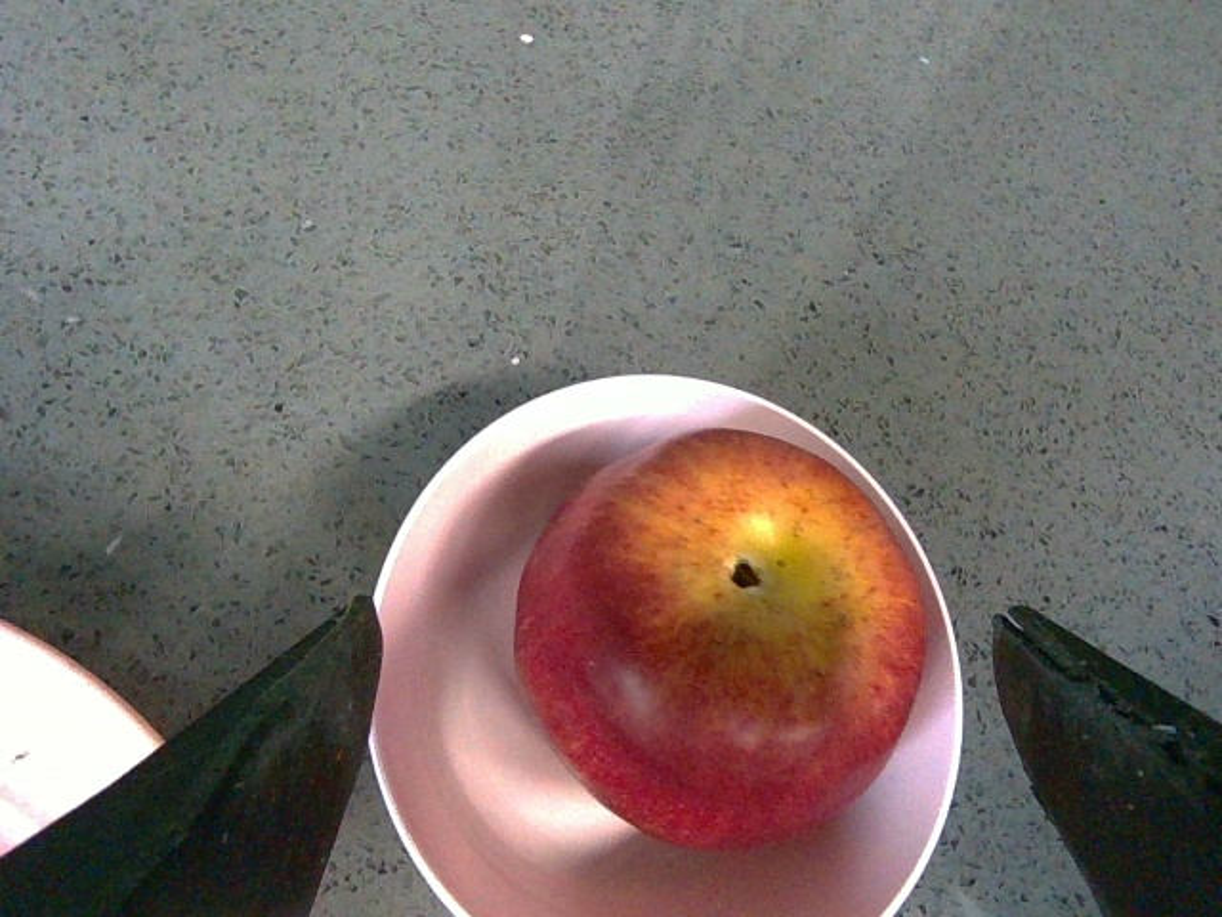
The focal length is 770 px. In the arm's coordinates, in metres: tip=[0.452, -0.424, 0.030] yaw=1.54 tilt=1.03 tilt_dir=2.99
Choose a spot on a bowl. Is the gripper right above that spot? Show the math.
Bowl: at (499, 826)
Spot straight below the gripper: (639, 664)
Gap right in the picture ≈ -0.014 m
Gap up in the picture ≈ -0.020 m
Picture right, in the arm's axes = (cos(yaw), sin(yaw)) = (cos(1.54), sin(1.54)) = (0.031, 1.000)
Picture up, in the arm's axes = (-sin(yaw), cos(yaw)) = (-1.000, 0.031)
Move = gap right · picture right + gap up · picture up = -0.014 · (0.031, 1.000) + (-0.020) · (-1.000, 0.031) = (0.020, -0.015) m
Target = tip + move = (0.452, -0.424) + (0.020, -0.015) = (0.472, -0.439) m
Distance to move = √(0.020² + (-0.015)²) = 0.025 m
Lined up (within 0.02 m)? 0.025 ≥ 0.02, so no
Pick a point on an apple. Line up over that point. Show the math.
Apple: at (718, 629)
Spot straight below the gripper: (639, 664)
Gap right in the picture ≈ 0.012 m
Gap up in the picture ≈ 0.005 m
Picture right, in the arm's axes = (cos(yaw), sin(yaw)) = (cos(1.54), sin(1.54)) = (0.031, 1.000)
Picture up, in the arm's axes = (-sin(yaw), cos(yaw)) = (-1.000, 0.031)
Move = gap right · picture right + gap up · picture up = 0.012 · (0.031, 1.000) + 0.005 · (-1.000, 0.031) = (-0.005, 0.012) m
Target = tip + move = (0.452, -0.424) + (-0.005, 0.012) = (0.447, -0.412) m
Distance to move = √((-0.005)² + 0.012²) = 0.013 m
Lined up already (within 0.02 m)? 0.013 < 0.02, so yes
